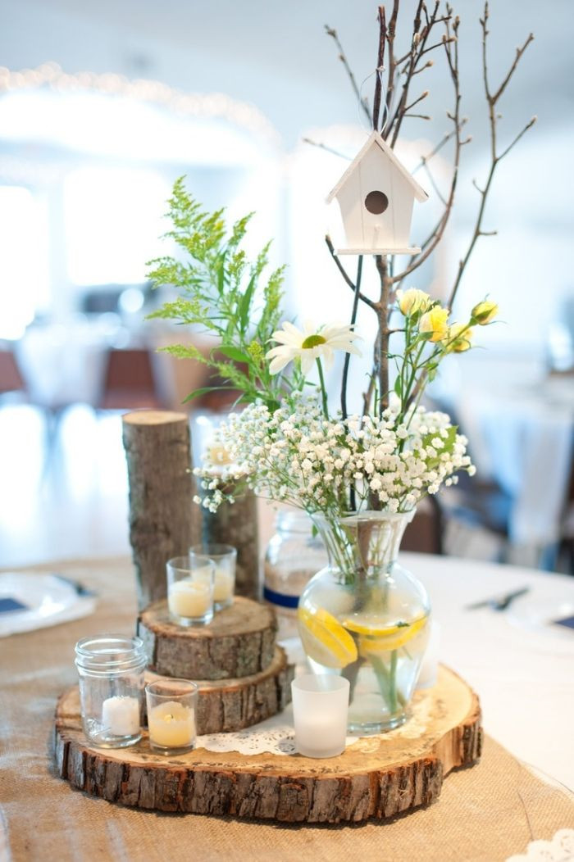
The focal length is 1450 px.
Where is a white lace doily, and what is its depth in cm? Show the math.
Location: (284, 732)
Endpoints: (198, 736), (428, 715)
Span in the image = √((428 - 198)² + (736 - 715)²) = 231 px
True span ≈ 20.2 cm
Distance = focal length × true span / span in the image = 1450 × 20.2 / 231 = 126.8 cm
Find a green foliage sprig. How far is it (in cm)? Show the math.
Location: (223, 299)
Endpoints: (176, 180), (271, 410)
Span in the image = √((271 - 176)² + (410 - 180)²) = 249 px
True span ≈ 22.4 cm
Distance = focal length × true span / span in the image = 1450 × 22.4 / 249 = 130.4 cm
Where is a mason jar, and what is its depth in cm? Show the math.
Location: (291, 565)
Endpoints: (280, 638), (299, 510)
Span in the image = √((299 - 280)² + (638 - 510)²) = 129 px
True span ≈ 13.2 cm
Distance = focal length × true span / span in the image = 1450 × 13.2 / 129 = 148.4 cm
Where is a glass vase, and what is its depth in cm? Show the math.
Location: (366, 618)
Endpoints: (357, 514), (378, 732)
Span in the image = √((378 - 357)² + (732 - 514)²) = 219 px
True span ≈ 18.9 cm
Distance = focal length × true span / span in the image = 1450 × 18.9 / 219 = 125.1 cm
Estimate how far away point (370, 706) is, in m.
1.27
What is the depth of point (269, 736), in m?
1.27
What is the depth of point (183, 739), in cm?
123.2
